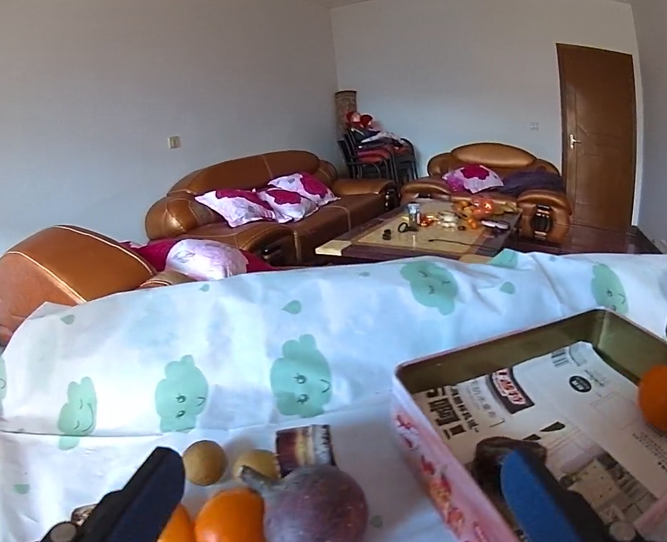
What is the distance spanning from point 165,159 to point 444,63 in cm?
314.4

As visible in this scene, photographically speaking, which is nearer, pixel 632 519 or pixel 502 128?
pixel 632 519

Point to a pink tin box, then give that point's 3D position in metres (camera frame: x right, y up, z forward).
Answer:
(440, 477), at (0.049, -0.092, 0.152)

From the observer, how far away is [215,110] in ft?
9.484

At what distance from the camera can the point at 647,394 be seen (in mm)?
172

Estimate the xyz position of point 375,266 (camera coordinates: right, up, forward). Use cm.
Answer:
(3.5, 0.4, 31.9)

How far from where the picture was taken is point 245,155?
3230 mm

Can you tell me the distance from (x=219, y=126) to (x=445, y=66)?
2.590 m

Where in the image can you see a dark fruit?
(503, 453)

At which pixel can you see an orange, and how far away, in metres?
(666, 397), 0.161 metres

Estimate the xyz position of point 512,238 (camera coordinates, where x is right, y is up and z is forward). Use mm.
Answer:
(952, 204, 1910)

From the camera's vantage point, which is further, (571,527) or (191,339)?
(191,339)

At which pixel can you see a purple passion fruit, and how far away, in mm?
(315, 517), 125 mm

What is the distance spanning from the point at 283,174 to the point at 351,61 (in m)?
2.173

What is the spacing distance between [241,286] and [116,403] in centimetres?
13.8

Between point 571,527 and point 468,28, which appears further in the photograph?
point 468,28

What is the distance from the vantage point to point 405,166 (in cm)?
414.3

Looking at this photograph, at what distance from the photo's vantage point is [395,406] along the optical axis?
0.657 ft

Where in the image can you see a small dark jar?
(303, 446)

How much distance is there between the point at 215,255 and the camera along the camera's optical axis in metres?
1.306

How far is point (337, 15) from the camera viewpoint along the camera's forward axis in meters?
4.104

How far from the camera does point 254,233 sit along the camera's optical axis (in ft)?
6.948
